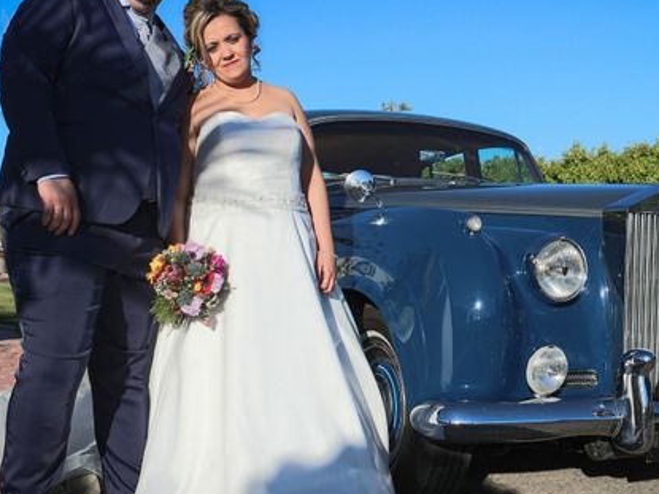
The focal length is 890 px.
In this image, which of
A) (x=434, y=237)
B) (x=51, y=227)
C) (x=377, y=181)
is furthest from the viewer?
(x=377, y=181)

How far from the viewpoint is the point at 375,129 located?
15.8ft

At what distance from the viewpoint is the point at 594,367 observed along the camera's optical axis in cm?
339

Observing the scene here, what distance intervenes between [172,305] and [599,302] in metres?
1.64

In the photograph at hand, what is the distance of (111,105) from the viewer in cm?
297

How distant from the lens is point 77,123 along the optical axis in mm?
2935

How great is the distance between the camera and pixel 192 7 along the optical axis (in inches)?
135

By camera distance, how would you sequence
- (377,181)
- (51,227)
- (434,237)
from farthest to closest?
(377,181), (434,237), (51,227)

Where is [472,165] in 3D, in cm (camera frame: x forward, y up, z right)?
(506, 47, 83)

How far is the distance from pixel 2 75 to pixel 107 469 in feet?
4.55

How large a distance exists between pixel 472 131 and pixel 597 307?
6.57ft

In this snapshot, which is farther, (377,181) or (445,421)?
(377,181)

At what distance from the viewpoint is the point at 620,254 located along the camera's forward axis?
3488 millimetres

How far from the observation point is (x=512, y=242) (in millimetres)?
3467

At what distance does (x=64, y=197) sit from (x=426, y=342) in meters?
1.34

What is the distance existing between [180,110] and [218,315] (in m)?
0.74

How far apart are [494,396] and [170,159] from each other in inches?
55.7

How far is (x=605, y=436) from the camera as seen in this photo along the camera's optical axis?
126 inches

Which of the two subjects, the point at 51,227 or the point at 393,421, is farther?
the point at 393,421

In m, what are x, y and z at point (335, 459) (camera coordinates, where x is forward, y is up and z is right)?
(2.92, -0.69, 0.02)

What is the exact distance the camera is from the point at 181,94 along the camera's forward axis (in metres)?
3.20

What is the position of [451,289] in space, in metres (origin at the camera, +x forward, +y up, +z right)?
(3.19, -0.16, 0.44)

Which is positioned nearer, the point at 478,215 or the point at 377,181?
the point at 478,215
